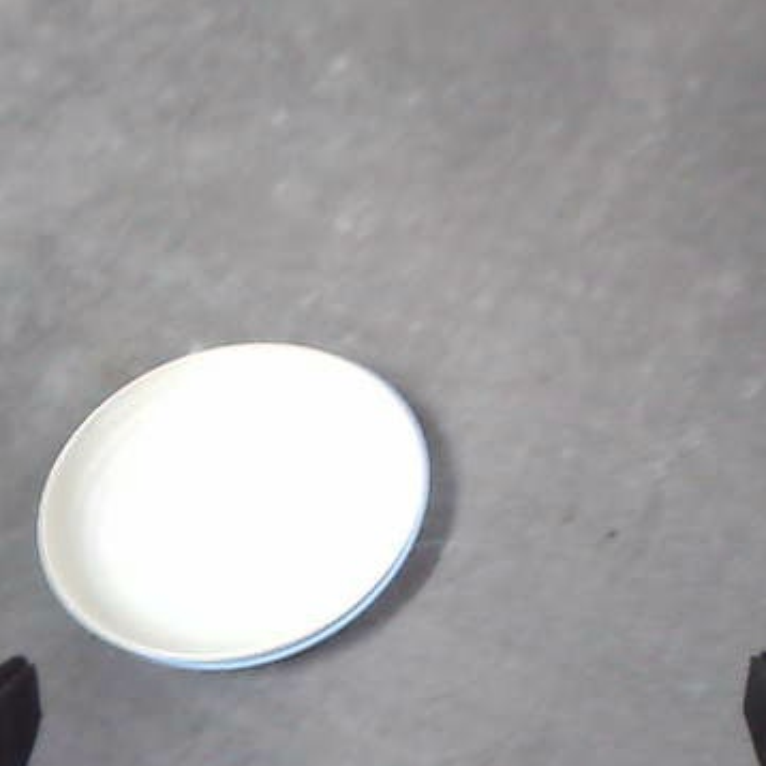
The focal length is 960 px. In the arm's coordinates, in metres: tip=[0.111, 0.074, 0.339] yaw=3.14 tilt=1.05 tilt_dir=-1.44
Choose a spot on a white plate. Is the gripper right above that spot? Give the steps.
White plate: at (234, 506)
Where the gripper would land: below the image
Error right in the image ~ -0.155 m
Error up in the image ~ 0.253 m
Image right, in the arm's axes = (cos(yaw), sin(yaw)) = (cos(3.14), sin(3.14)) = (-1.000, 0.002)
Image up, in the arm's axes = (-sin(yaw), cos(yaw)) = (-0.002, -1.000)
Move = error right * image right + error up * image up = -0.155 * (-1.000, 0.002) + 0.253 * (-0.002, -1.000) = (0.154, -0.253) m
Target = tip + move = (0.111, 0.074) + (0.154, -0.253) = (0.265, -0.179) m
Length of the move = sqrt(0.154**2 + (-0.253)**2) = 0.296 m
Lined up (within 0.02 m)? 0.296 >= 0.02, so no
